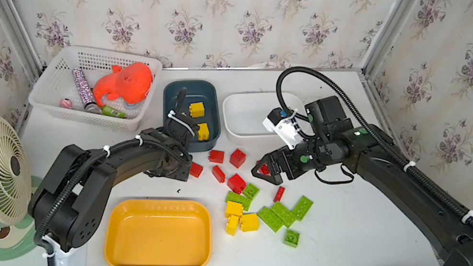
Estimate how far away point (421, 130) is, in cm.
104.2
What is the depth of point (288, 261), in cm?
83.6
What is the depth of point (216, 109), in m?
1.057
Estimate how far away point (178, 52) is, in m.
1.240
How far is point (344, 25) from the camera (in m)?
1.178
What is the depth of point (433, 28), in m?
0.986
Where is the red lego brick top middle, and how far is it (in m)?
(237, 158), 0.977 m
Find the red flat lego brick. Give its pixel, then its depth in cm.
(216, 172), 96.2 cm
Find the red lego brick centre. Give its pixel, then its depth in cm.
(236, 183), 93.8 cm
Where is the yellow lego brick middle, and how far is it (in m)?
(197, 109), 1.096 m
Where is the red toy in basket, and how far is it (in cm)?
(131, 83), 107.4 cm
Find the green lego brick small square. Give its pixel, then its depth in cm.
(249, 191), 92.5 cm
